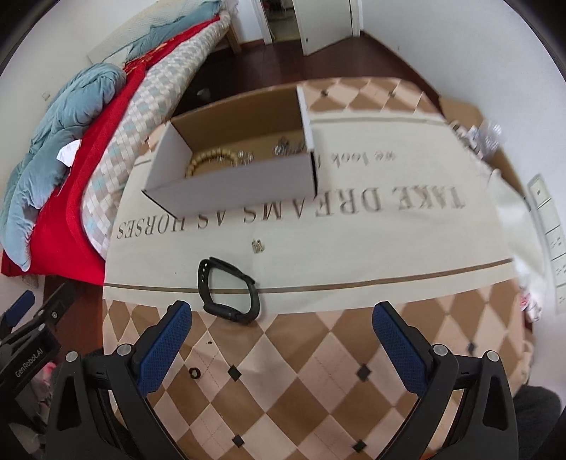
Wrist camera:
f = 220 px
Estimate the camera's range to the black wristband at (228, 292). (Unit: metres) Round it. Around 0.21 meters.
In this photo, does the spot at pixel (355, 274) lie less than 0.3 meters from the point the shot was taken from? Yes
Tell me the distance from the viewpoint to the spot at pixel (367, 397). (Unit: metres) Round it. Its depth is about 0.15 meters.
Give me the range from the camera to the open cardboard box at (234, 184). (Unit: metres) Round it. About 0.20 meters.
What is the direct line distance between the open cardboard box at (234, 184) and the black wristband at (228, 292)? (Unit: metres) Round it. Around 0.11 meters, point to point.
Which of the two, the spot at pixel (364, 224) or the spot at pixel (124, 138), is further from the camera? It's the spot at pixel (124, 138).
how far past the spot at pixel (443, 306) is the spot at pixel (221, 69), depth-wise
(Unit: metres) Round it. 1.19 meters farther.
